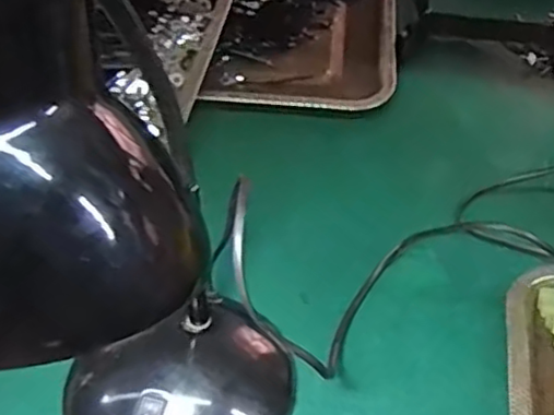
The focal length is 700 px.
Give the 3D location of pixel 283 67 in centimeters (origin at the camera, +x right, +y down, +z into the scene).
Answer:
(0.8, -13.4, 68.1)

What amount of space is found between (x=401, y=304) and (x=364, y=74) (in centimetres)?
25.5

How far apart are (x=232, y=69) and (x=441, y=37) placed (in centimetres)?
21.1

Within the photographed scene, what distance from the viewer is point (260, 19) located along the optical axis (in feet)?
2.376

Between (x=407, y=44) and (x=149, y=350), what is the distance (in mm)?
391

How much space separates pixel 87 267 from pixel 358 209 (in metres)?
0.389

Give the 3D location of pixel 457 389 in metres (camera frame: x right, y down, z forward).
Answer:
(0.118, 0.119, 0.448)

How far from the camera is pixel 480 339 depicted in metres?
0.472

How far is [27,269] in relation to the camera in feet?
0.712

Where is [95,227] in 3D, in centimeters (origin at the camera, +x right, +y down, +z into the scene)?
(-4.7, 0.5, 19.4)

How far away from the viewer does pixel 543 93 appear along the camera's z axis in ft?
2.196

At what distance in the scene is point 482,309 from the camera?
0.487m

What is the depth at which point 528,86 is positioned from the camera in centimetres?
67.4

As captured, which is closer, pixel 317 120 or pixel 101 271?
pixel 101 271

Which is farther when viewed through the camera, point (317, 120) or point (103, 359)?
point (317, 120)

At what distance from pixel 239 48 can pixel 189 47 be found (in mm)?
55

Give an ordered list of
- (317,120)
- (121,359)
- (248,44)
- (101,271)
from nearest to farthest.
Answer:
1. (101,271)
2. (121,359)
3. (317,120)
4. (248,44)

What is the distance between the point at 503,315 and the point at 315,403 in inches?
5.90

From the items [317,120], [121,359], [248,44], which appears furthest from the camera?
[248,44]

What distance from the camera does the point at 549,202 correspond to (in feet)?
1.823

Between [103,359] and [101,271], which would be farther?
[103,359]

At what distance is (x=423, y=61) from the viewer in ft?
2.197

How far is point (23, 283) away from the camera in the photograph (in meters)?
0.216
